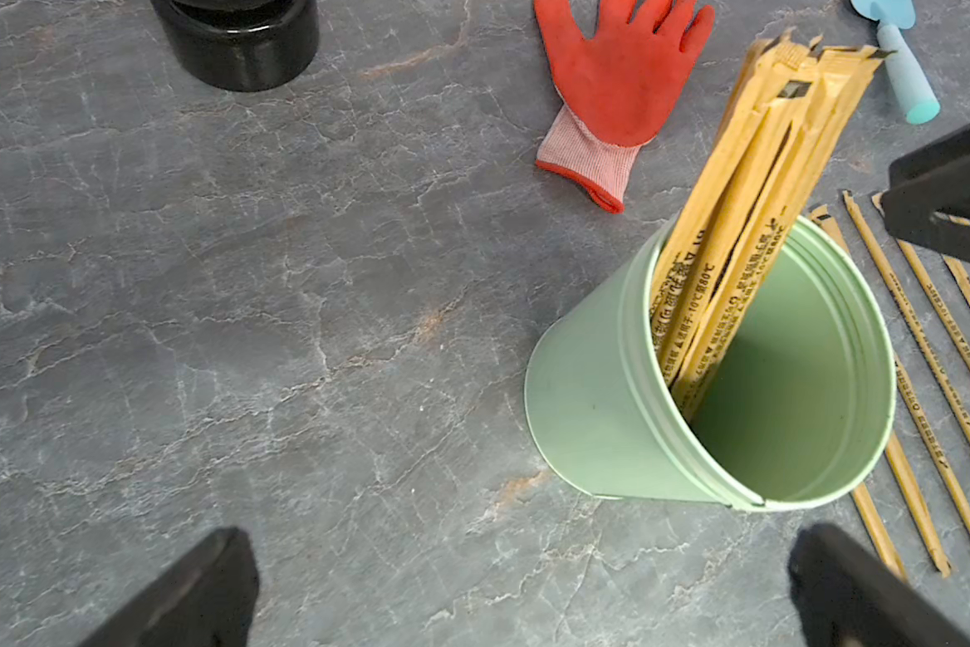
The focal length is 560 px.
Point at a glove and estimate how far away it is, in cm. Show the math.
Position in the image: (619, 74)
Edge pixels: (541, 36), (674, 102)
Apparent size = √((674 - 541)² + (102 - 36)²) = 148 px
True size ≈ 11.0 cm
Depth = focal length · true size / apparent size = 560 · 11.0 / 148 = 41.6 cm
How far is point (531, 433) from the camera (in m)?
0.32
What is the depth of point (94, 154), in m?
0.32
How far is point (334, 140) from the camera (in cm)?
35.9
